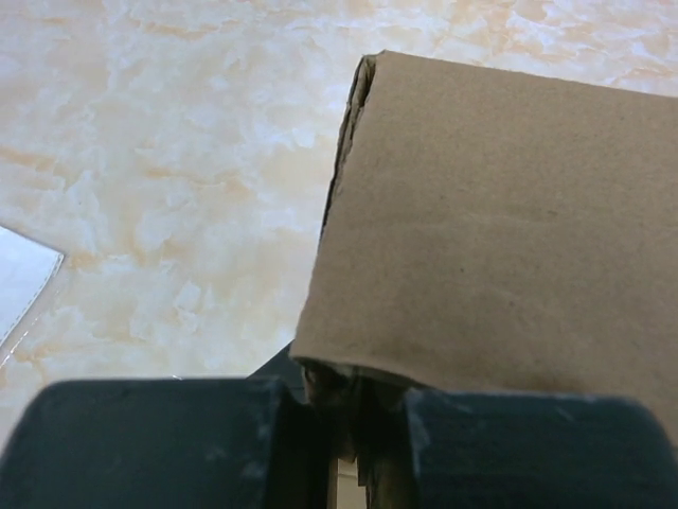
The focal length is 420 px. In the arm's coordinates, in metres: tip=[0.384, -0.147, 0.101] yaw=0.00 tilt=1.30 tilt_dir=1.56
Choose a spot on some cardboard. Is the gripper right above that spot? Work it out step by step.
Cardboard: at (498, 255)
Going straight down, the gripper lands at: (344, 355)
Error right in the image ≈ 0.024 m
Error up in the image ≈ -0.015 m (as if seen from straight overhead; perspective puts the point's pixel above the landing spot)
Image right, in the arm's axes = (cos(yaw), sin(yaw)) = (cos(0.00), sin(0.00)) = (1.000, 0.000)
Image up, in the arm's axes = (-sin(yaw), cos(yaw)) = (0.000, 1.000)
Move = error right · image right + error up · image up = 0.024 · (1.000, 0.000) + (-0.015) · (0.000, 1.000) = (0.024, -0.015) m
Goal = tip + move = (0.384, -0.147) + (0.024, -0.015) = (0.408, -0.162) m
Distance to move = √(0.024² + (-0.015)²) = 0.028 m
Lined up (within 0.02 m)? 0.028 ≥ 0.02, so no
